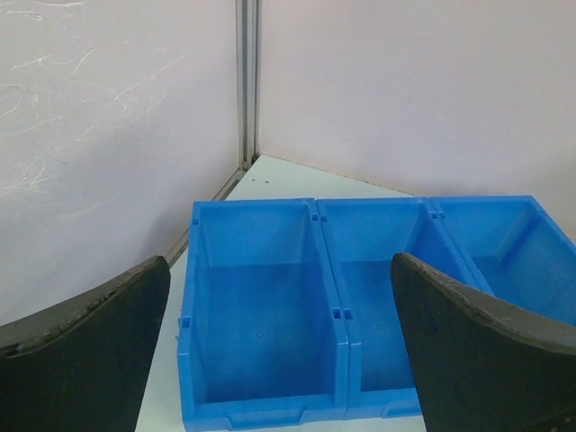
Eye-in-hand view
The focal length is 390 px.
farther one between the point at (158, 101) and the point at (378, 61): the point at (378, 61)
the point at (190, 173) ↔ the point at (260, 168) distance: 0.171 m
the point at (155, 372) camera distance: 0.432 m
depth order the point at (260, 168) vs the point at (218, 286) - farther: the point at (260, 168)
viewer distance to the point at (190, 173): 0.622 m
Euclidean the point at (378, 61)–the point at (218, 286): 0.425 m
